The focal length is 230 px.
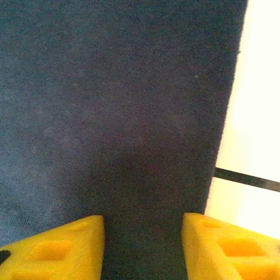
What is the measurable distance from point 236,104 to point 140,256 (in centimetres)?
7.3

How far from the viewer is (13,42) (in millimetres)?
91

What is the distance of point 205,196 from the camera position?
0.092 meters

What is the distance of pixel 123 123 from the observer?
9.0cm

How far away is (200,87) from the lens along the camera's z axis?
86mm

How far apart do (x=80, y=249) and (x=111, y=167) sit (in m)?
0.035

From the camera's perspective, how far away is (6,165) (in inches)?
3.87

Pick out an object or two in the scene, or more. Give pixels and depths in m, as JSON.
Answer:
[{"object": "cloth", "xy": [98, 105], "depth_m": 0.091}]

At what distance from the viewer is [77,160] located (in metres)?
0.095

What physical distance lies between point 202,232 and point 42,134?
0.238 ft

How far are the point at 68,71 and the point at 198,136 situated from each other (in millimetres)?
56

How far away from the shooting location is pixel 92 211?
3.80 inches

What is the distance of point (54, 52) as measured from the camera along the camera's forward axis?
0.295 ft

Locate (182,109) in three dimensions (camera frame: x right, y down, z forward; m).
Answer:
(0.016, -0.012, 0.088)

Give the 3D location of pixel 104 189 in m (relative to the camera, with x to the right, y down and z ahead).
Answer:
(-0.015, 0.020, 0.095)
